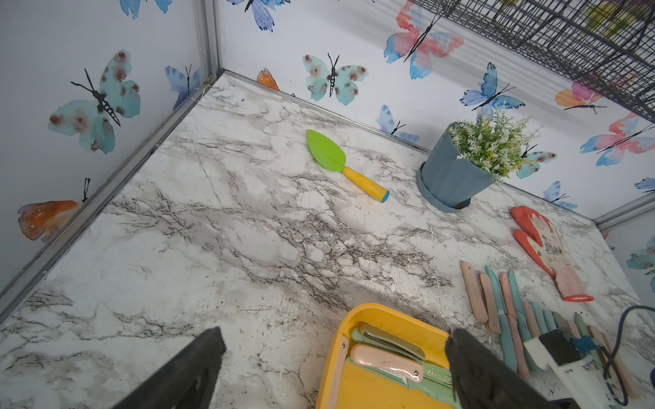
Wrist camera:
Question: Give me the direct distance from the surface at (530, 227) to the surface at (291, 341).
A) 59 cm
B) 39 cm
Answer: A) 59 cm

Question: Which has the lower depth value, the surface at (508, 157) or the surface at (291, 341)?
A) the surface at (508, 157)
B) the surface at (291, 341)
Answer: B) the surface at (291, 341)

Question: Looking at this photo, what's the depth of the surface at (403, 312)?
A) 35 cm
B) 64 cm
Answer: A) 35 cm

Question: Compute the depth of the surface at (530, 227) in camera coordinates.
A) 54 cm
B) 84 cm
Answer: A) 54 cm

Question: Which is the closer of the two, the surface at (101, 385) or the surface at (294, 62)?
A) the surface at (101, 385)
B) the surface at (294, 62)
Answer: A) the surface at (101, 385)

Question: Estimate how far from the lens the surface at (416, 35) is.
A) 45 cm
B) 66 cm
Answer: A) 45 cm

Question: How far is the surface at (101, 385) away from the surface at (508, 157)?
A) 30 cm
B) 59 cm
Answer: B) 59 cm

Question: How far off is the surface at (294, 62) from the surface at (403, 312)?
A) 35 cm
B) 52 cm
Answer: B) 52 cm

